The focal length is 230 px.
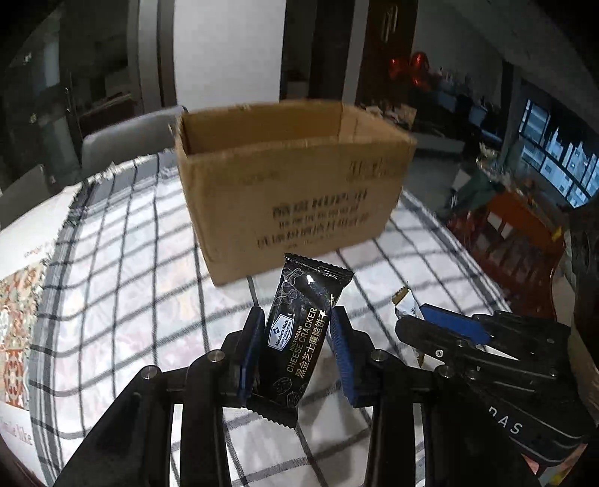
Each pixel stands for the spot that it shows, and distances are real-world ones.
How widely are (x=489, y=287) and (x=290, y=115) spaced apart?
38.9cm

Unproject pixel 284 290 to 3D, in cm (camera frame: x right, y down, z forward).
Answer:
(-0.7, 1.9, 12.3)

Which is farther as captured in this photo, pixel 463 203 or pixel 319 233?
pixel 463 203

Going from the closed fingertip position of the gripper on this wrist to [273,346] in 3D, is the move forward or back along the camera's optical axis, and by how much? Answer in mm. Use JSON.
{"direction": "back", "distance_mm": 19}

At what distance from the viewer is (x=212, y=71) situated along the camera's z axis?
2.869 ft

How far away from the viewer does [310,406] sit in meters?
0.169

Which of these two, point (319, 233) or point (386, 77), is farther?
point (386, 77)

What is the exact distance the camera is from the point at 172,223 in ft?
1.012

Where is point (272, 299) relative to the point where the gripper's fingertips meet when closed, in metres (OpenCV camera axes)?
(-0.026, 0.012, 0.109)

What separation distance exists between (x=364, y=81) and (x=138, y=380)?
2.686m

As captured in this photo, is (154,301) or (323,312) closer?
(323,312)

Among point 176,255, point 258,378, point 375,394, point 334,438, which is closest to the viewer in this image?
point 375,394

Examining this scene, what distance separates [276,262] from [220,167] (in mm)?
134

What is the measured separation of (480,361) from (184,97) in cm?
142.2

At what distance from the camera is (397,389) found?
0.061m

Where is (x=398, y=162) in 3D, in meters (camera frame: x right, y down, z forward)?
(0.106, -0.097, 0.210)

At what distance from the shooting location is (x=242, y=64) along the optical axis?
2.963 ft

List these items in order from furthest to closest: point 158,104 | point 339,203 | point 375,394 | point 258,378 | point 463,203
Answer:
point 158,104, point 463,203, point 339,203, point 258,378, point 375,394

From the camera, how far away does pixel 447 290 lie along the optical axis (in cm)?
26.0

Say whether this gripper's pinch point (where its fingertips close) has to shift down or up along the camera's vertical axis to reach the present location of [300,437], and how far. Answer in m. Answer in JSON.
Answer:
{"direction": "down", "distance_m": 0.119}

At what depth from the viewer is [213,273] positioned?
0.222 meters

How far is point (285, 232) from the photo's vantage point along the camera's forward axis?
0.728 ft

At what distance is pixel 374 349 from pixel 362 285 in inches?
7.31

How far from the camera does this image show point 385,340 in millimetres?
215

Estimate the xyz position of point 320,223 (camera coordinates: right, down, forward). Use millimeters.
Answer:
(24, -32, 233)

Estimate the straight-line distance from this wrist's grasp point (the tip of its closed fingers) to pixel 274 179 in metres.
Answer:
0.101

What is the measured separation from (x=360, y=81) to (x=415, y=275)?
8.055ft
